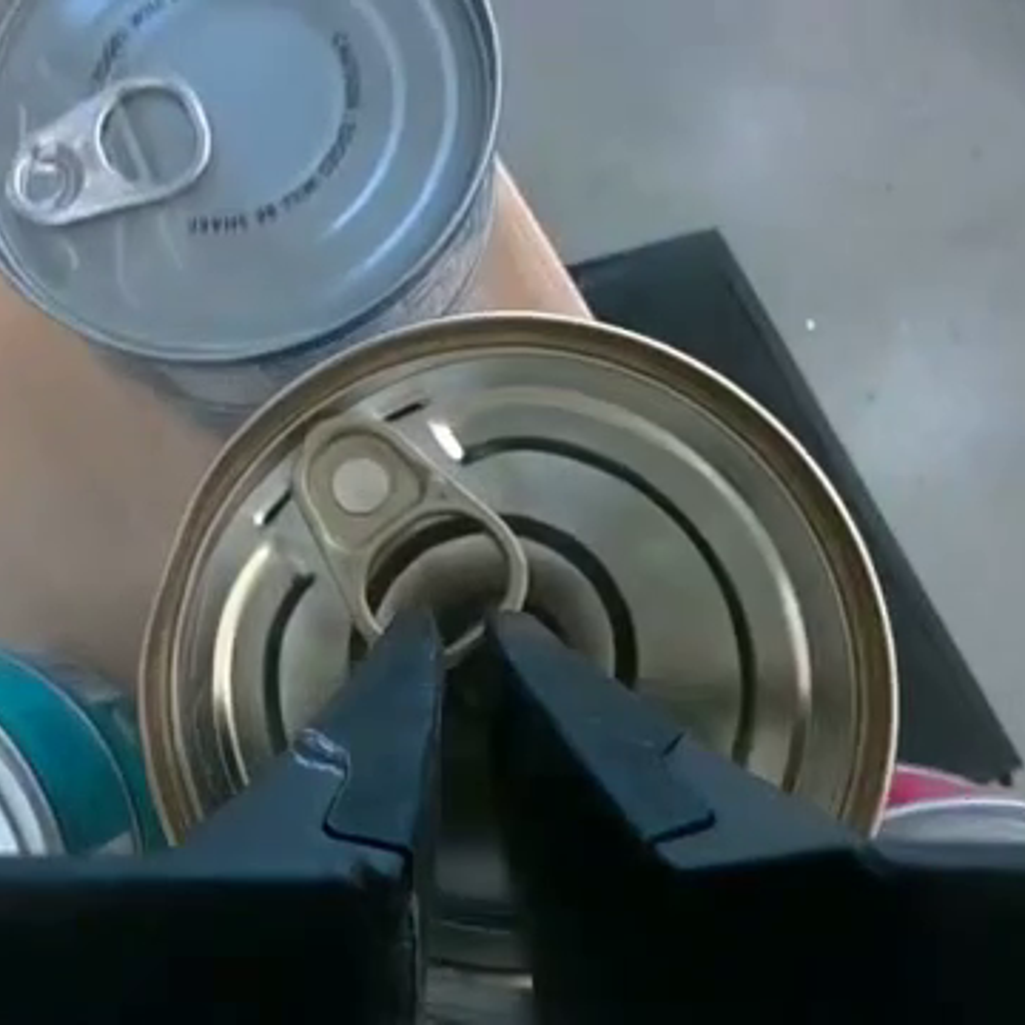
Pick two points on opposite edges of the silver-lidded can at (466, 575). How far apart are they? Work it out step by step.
Physical size ≈ 8.2 cm
Edge pixels: (167, 579), (873, 571)
Apparent size = √((873 - 167)² + (579 - 571)²) = 706 px
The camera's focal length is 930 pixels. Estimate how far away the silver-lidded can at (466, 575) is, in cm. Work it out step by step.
Depth = focal length × physical size / apparent size = 930 × 8.2 / 706 = 10.8 cm
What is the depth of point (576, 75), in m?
1.227
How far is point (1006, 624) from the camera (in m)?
1.096
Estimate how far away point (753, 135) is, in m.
1.201
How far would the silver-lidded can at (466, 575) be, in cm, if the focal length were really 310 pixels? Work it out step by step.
Depth = focal length × physical size / apparent size = 310 × 8.2 / 706 = 3.6 cm
